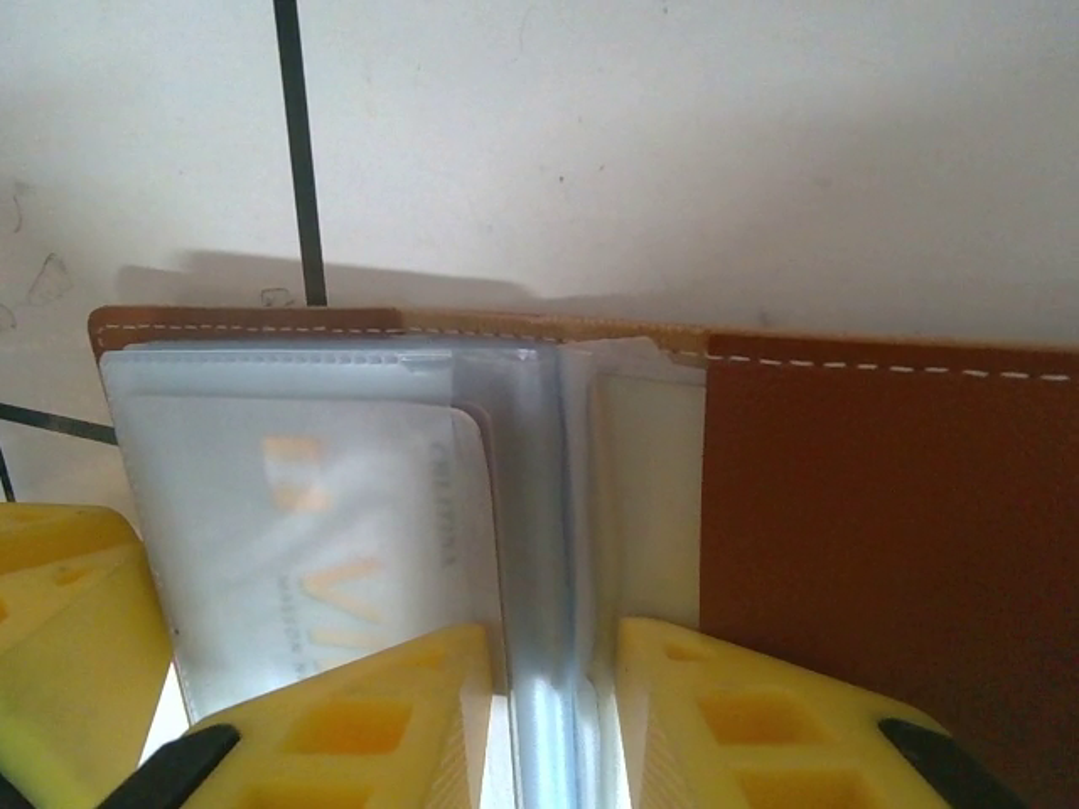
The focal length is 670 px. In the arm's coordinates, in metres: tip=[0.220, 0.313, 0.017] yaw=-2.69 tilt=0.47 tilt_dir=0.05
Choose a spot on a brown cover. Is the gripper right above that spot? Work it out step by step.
Brown cover: at (877, 523)
Spot straight below the gripper: (553, 657)
Error right in the picture ≈ 0.037 m
Error up in the picture ≈ 0.029 m
Picture right, in the arm's axes = (cos(yaw), sin(yaw)) = (cos(-2.69), sin(-2.69)) = (-0.900, -0.436)
Picture up, in the arm's axes = (-sin(yaw), cos(yaw)) = (0.436, -0.900)
Move = error right * picture right + error up * picture up = 0.037 * (-0.900, -0.436) + 0.029 * (0.436, -0.900) = (-0.021, -0.042) m
Goal = tip + move = (0.220, 0.313) + (-0.021, -0.042) = (0.199, 0.271) m
Distance to move = sqrt((-0.021)^2 + (-0.042)^2) = 0.047 m
Lined up (within 0.02 m)? 0.047 >= 0.02, so no
